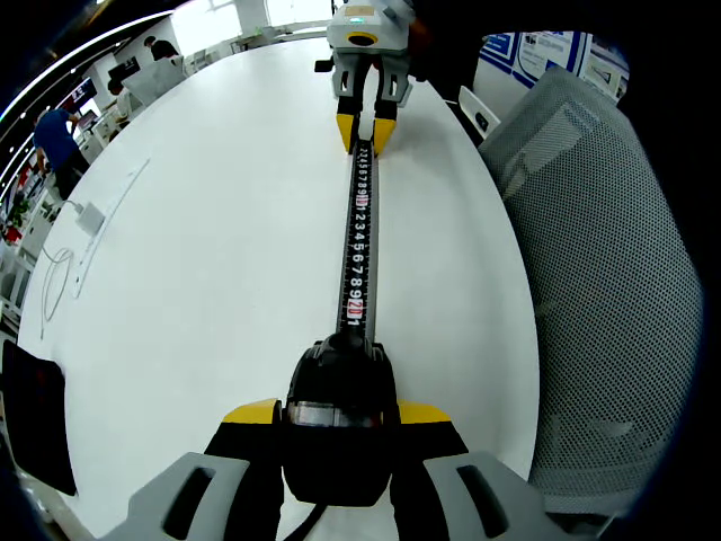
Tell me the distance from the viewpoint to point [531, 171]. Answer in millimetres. Approximately 203 millimeters
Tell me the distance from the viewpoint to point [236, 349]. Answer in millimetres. Approximately 165 millimeters
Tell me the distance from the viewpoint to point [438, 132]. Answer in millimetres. Approximately 280 millimeters
